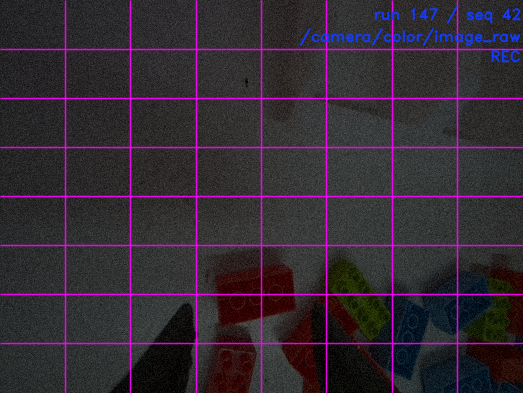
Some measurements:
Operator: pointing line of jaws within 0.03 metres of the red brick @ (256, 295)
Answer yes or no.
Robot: No.
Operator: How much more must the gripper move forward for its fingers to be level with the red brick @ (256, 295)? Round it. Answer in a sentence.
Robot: Along the gripper's pointing direction, the red brick @ (256, 295) lies ahead of the fingertips by 0.07 metres.
